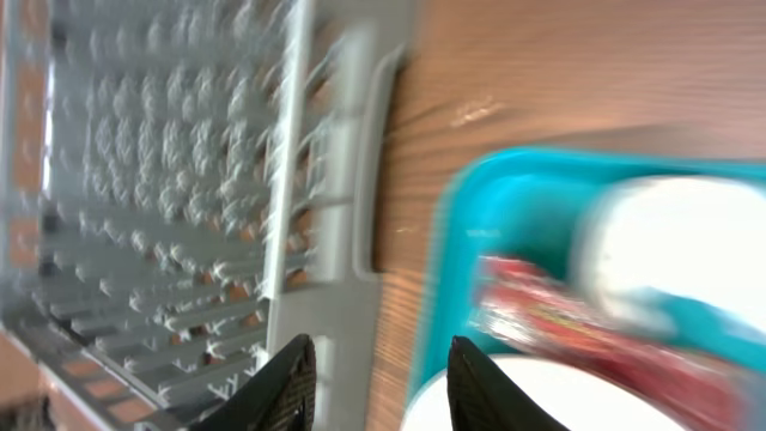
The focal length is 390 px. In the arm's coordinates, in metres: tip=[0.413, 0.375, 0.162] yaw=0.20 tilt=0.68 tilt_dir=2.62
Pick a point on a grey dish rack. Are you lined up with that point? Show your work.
Grey dish rack: pixel (195, 108)
Going straight down, the gripper lands at: (505, 281)
Offset right in the picture ≈ -0.318 m
Offset up in the picture ≈ 0.142 m
Picture right, in the arm's axes = (cos(yaw), sin(yaw)) = (cos(0.20), sin(0.20)) = (0.980, 0.199)
Picture up, in the arm's axes = (-sin(yaw), cos(yaw)) = (-0.199, 0.980)
Move = offset right * picture right + offset up * picture up = -0.318 * (0.980, 0.199) + 0.142 * (-0.199, 0.980) = (-0.340, 0.076) m
New position = tip + move = (0.413, 0.375) + (-0.340, 0.076) = (0.073, 0.451) m
Distance to move = sqrt((-0.340)^2 + 0.076^2) = 0.348 m
Lined up (within 0.02 m)? 0.348 >= 0.02, so no
